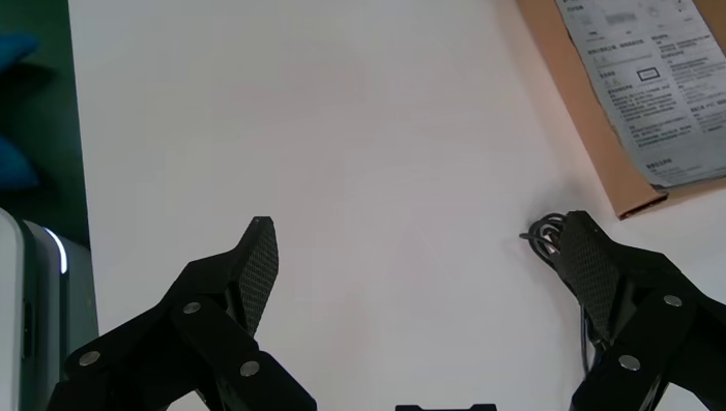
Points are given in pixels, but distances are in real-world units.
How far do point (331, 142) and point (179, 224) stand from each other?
12.2 centimetres

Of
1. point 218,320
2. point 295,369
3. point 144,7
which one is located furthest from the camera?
point 144,7

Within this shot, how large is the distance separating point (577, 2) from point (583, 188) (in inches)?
7.83

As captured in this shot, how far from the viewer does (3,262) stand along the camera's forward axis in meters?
0.523

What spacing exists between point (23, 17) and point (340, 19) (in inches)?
45.44

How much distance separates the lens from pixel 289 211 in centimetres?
32.5

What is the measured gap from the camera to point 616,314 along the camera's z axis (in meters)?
0.113

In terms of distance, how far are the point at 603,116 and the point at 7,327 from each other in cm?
62.1

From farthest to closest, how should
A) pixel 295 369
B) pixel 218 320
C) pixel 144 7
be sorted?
pixel 144 7 → pixel 295 369 → pixel 218 320

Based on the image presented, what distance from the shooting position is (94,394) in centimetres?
8.0

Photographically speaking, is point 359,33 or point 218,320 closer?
point 218,320

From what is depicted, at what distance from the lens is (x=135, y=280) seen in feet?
0.980

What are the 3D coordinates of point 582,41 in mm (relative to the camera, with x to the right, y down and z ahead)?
(207, -154, 411)

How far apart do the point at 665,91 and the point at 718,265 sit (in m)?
0.165

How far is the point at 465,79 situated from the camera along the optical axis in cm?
37.6

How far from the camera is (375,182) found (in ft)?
1.114

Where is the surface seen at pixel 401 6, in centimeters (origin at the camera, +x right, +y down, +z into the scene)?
(3.4, -17.4, 39.1)

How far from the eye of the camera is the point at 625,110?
391 millimetres

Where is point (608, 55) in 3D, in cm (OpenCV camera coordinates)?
(23.1, -14.1, 40.8)

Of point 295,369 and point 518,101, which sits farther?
point 518,101

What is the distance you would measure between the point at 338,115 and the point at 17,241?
42.6 cm

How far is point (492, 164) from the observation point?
1.165 feet

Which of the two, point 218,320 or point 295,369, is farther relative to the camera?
point 295,369
